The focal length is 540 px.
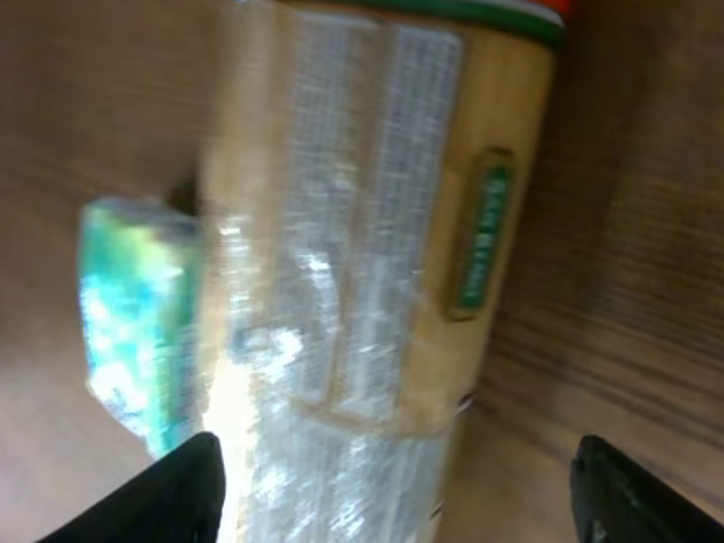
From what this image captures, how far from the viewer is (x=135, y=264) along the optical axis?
16.1cm

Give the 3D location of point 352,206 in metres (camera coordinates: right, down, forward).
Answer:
(-0.001, -0.011, 0.093)

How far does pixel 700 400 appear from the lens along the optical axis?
9.7cm

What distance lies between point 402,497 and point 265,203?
2.64 inches

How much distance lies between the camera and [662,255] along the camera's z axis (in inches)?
3.83

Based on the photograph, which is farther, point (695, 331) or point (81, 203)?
point (81, 203)

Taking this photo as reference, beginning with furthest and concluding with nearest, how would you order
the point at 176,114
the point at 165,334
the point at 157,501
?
the point at 176,114
the point at 165,334
the point at 157,501

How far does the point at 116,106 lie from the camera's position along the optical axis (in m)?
0.211

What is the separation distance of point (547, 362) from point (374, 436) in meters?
0.041

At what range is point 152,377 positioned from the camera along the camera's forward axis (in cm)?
16.3

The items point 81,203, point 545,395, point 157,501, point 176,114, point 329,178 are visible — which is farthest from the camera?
point 81,203

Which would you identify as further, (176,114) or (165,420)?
(176,114)

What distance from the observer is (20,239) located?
0.290m

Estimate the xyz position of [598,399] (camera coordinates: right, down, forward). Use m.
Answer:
(0.050, 0.027, 0.110)

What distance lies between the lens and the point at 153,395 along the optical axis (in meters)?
0.164

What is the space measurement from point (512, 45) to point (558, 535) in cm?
10.6

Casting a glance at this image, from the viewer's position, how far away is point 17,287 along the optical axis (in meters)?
0.304

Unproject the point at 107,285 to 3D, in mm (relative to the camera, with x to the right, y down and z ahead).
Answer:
(-79, 4, 171)

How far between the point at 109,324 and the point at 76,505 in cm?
18.8

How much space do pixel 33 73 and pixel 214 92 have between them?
0.440ft

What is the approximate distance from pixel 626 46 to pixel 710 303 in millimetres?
50

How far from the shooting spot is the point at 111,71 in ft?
0.686

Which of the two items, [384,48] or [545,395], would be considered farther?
[545,395]
